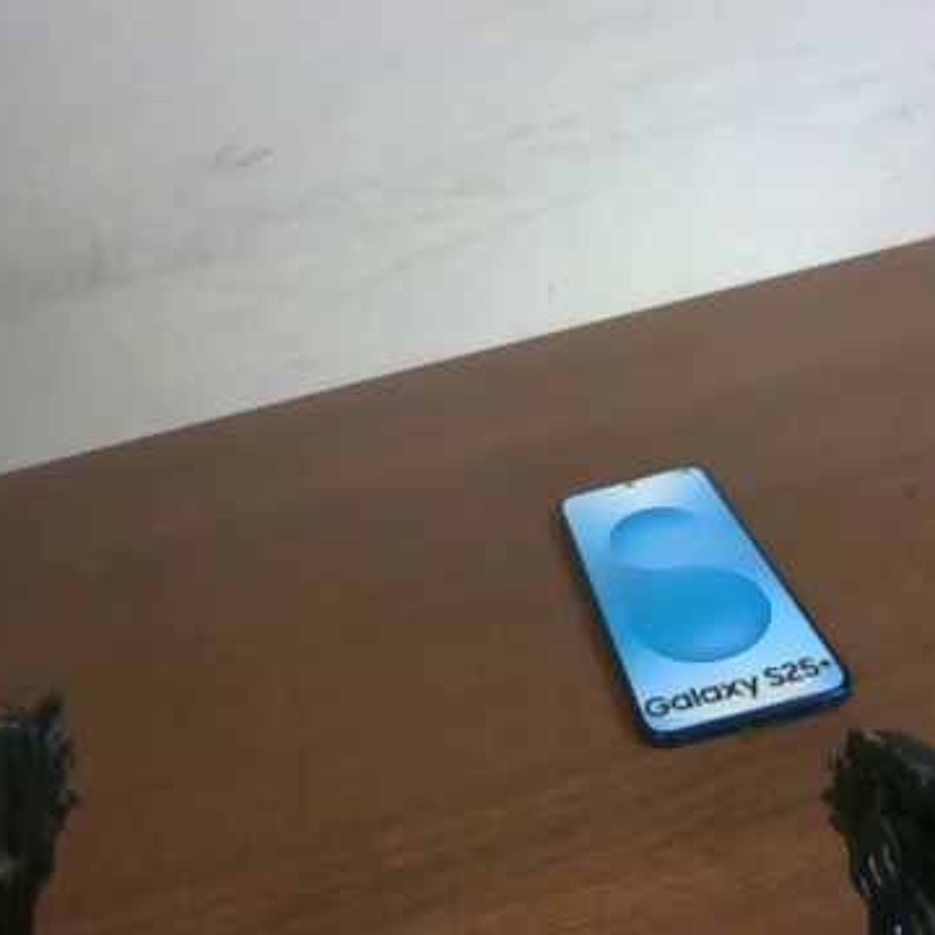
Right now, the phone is 0.243 meters from the gripper tips.
